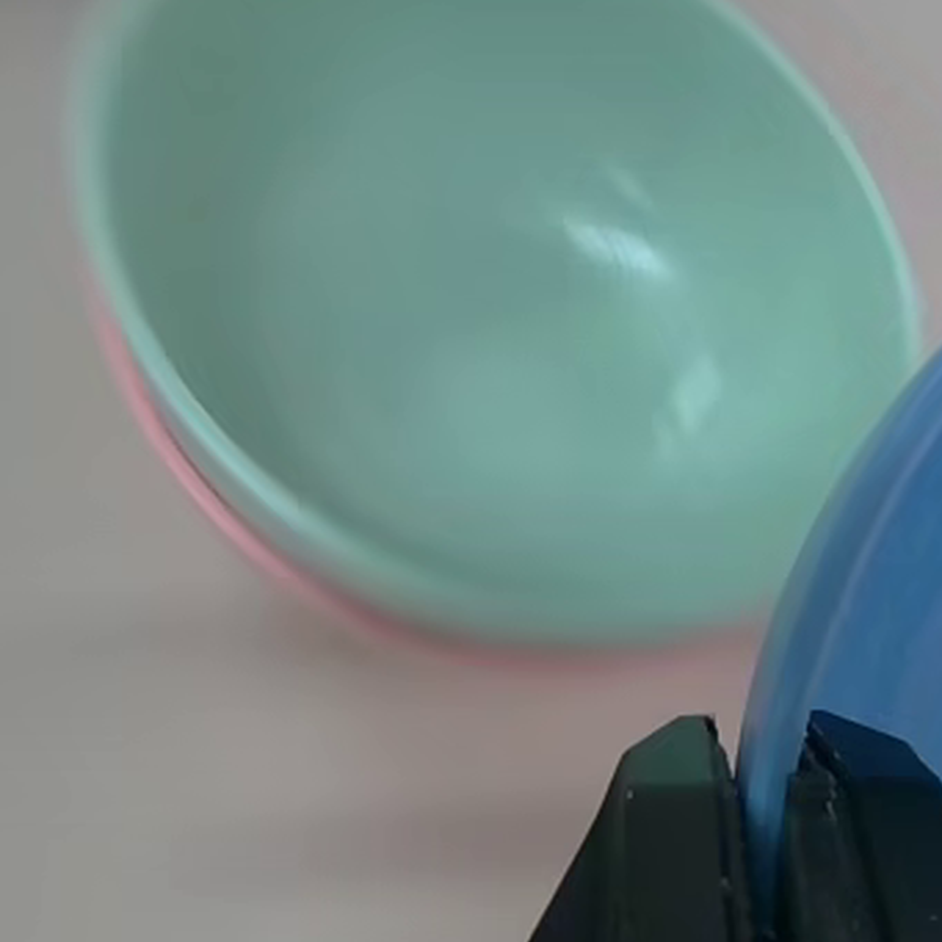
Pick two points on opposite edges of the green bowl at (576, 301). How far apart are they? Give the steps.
Real size ≈ 14.3 cm
Endpoints: (106, 301), (912, 301)
Size in the image = 912 - 106 = 806 px
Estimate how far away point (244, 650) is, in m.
0.210
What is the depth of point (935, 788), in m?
0.077
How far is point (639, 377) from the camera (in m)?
0.223
